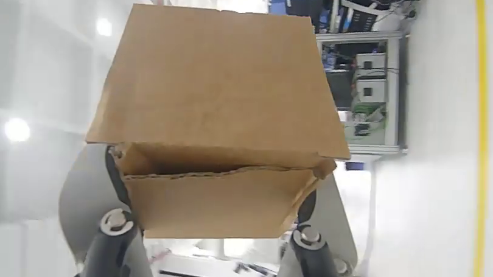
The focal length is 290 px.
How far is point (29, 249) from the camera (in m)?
4.944
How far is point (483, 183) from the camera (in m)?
1.559
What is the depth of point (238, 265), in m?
4.458
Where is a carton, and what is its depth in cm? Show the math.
Position in the image: (213, 125)
Edge pixels: (94, 118), (344, 132)
Apparent span = √((344 - 94)² + (132 - 118)²) = 250 px
Real span ≈ 7.9 cm
Depth = focal length × real span / apparent span = 290 × 7.9 / 250 = 9.2 cm
